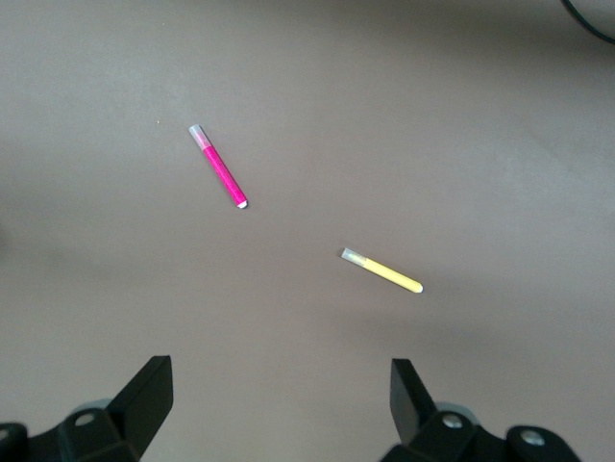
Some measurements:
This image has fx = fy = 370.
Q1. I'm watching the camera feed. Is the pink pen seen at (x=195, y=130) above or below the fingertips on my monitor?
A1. Above.

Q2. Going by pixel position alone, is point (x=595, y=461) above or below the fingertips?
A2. Below.

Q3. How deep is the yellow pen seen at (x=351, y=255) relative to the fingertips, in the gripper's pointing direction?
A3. 39.4 cm.

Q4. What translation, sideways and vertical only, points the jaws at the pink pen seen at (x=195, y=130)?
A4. 14.8 cm left; 16.1 cm up.

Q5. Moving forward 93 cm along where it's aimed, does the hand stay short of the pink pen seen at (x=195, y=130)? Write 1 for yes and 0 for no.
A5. 0

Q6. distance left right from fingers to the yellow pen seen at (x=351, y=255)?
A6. 7.6 cm right.

